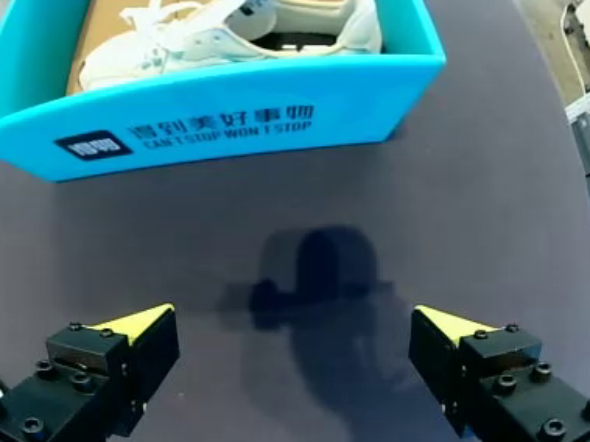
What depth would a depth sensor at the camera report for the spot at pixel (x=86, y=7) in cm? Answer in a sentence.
The camera is 31.4 cm from the spot at pixel (x=86, y=7).

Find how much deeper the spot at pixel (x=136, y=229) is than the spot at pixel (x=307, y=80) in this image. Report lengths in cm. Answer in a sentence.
My estimate is 10.6 cm.

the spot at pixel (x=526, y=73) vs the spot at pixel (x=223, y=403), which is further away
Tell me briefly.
The spot at pixel (x=526, y=73), I'd say.

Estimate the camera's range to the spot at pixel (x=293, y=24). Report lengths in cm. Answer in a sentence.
I'd say 25.7 cm.

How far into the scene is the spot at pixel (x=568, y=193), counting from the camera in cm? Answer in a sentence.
I'd estimate 32.0 cm.

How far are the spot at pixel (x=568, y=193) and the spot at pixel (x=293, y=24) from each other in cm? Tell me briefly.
Somewhere around 39.8 cm.

